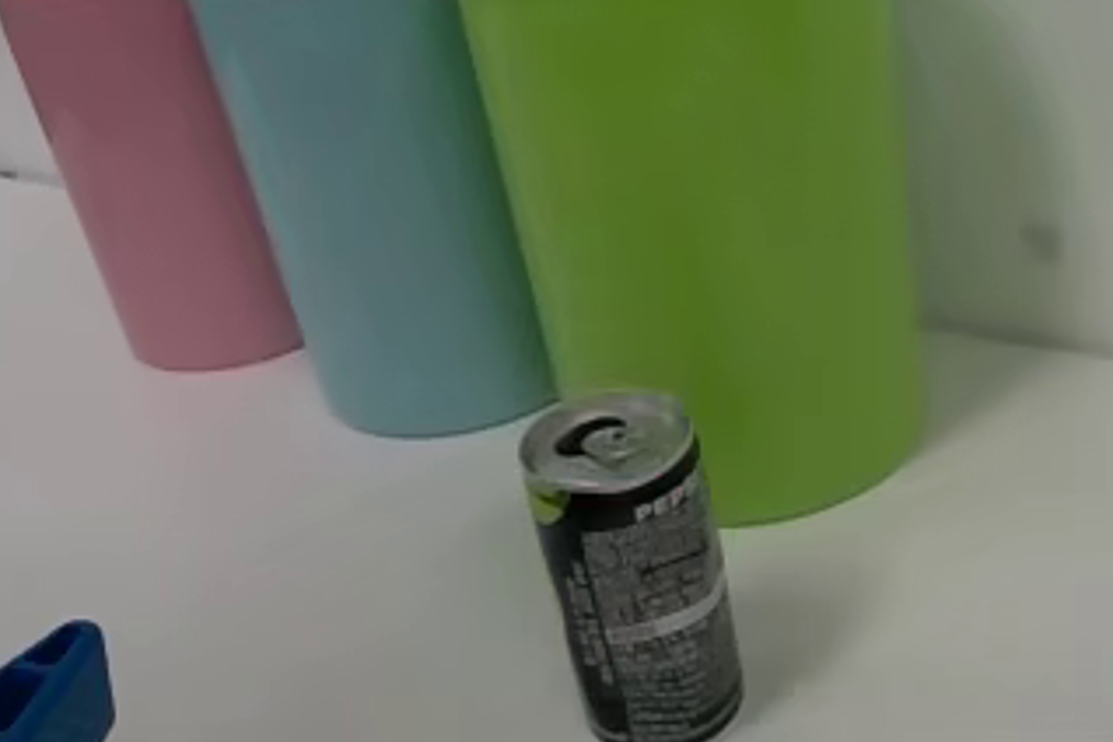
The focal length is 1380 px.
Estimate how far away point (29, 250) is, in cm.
98.3
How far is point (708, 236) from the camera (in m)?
0.476
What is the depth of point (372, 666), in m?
0.492
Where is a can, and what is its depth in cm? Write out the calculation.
Pixel: (631, 575)
Endpoints: (554, 592), (721, 554)
Span in pixels = sqrt((721 - 554)^2 + (592 - 554)^2) = 171 px
Real span ≈ 5.0 cm
Depth = focal length * real span / span in pixels = 1380 * 5.0 / 171 = 40.4 cm
